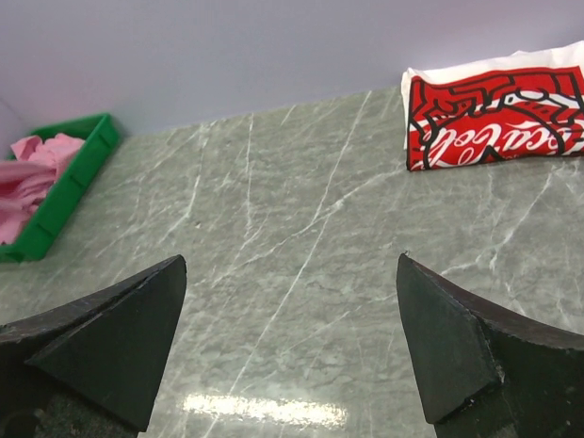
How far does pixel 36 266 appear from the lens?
2.240 feet

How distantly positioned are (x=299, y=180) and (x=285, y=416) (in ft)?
1.127

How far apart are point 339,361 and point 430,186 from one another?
0.266 metres

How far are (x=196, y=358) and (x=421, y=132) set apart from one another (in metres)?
0.437

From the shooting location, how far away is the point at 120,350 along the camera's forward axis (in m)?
0.098

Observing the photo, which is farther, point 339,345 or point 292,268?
point 292,268

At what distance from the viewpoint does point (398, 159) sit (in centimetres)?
55.5

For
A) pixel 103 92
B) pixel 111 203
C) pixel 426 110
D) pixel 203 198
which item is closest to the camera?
pixel 426 110

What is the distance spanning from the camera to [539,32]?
0.568 m

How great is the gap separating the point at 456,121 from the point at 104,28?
645 millimetres

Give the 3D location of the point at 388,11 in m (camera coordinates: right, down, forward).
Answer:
(0.154, -0.331, 0.583)

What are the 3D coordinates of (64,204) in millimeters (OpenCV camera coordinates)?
(-444, -28, 731)

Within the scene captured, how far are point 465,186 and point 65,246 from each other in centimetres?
68.9

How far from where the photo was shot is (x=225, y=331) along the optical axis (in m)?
0.470

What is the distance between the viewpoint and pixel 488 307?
0.297 feet

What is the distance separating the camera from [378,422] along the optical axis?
1.156 feet

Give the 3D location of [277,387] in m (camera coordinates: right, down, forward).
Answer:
(-0.016, 0.185, 0.405)

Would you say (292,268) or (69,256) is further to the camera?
(69,256)

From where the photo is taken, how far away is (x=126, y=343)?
101mm

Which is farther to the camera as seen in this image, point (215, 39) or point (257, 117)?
point (257, 117)

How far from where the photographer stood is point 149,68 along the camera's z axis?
0.741 metres

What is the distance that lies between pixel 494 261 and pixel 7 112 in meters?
1.064

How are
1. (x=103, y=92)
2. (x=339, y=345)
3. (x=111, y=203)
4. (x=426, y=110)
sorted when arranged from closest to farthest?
(x=339, y=345), (x=426, y=110), (x=111, y=203), (x=103, y=92)
